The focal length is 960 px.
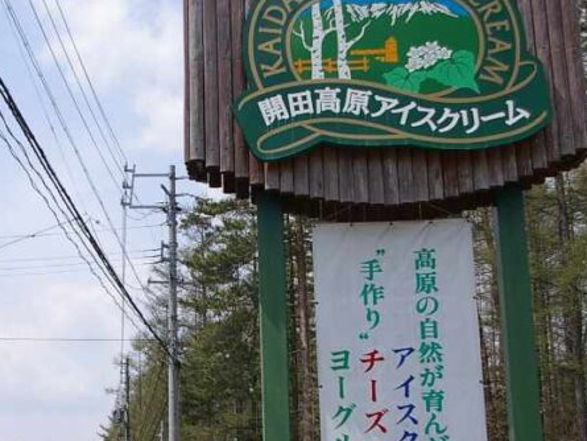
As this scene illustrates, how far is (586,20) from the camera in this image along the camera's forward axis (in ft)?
99.6

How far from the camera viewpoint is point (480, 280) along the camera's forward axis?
108 feet

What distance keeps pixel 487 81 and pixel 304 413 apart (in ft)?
76.6

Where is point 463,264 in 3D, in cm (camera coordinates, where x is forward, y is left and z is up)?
(863, -148, -40)

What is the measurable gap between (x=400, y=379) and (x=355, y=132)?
2.15 metres

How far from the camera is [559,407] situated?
126 ft

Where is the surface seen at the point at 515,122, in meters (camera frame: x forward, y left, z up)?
(8.61, -1.89, 0.83)

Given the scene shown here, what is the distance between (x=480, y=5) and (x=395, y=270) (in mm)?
2482

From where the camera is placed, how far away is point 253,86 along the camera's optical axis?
8.52 meters

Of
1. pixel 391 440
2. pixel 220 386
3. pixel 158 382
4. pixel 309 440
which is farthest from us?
pixel 158 382

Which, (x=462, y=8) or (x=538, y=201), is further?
(x=538, y=201)

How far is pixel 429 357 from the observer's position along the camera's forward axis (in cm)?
833

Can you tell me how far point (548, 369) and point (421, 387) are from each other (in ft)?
98.3

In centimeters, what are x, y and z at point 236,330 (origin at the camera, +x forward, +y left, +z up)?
(3774, 224, -435)

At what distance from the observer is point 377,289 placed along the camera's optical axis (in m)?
8.49

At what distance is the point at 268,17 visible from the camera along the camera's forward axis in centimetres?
869

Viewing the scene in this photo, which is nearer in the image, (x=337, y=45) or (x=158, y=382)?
(x=337, y=45)

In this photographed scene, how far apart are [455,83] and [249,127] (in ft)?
6.08

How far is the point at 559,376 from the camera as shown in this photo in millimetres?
38881

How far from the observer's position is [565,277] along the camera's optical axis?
28.0 meters

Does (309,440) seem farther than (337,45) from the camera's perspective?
Yes

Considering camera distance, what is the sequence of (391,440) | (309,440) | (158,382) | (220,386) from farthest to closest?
(158,382), (220,386), (309,440), (391,440)

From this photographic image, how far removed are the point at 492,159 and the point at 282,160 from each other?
185 cm
